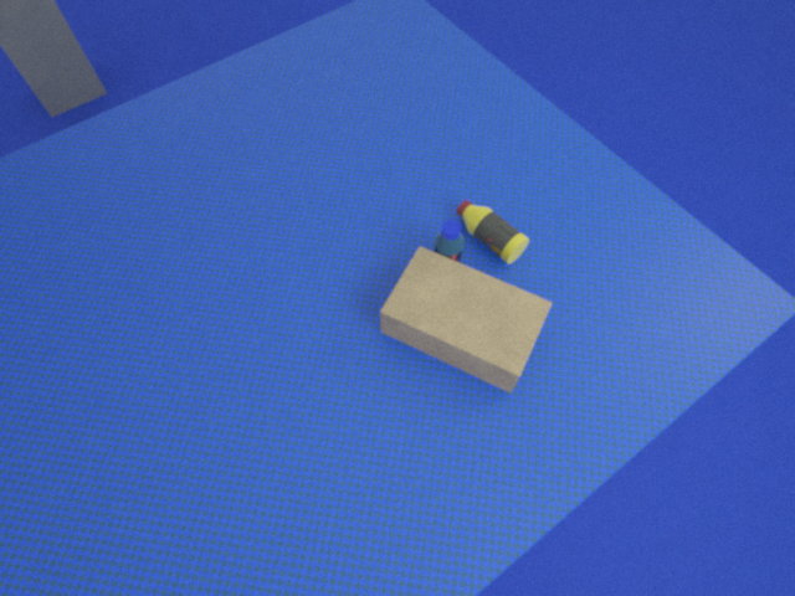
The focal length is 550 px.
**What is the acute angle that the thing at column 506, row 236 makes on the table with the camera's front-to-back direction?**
43°

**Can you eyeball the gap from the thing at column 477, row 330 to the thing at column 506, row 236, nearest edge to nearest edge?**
7 cm

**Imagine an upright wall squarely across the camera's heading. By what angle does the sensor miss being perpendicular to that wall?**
29°

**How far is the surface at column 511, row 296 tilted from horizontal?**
0°

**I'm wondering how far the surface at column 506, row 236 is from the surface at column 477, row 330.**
20 cm

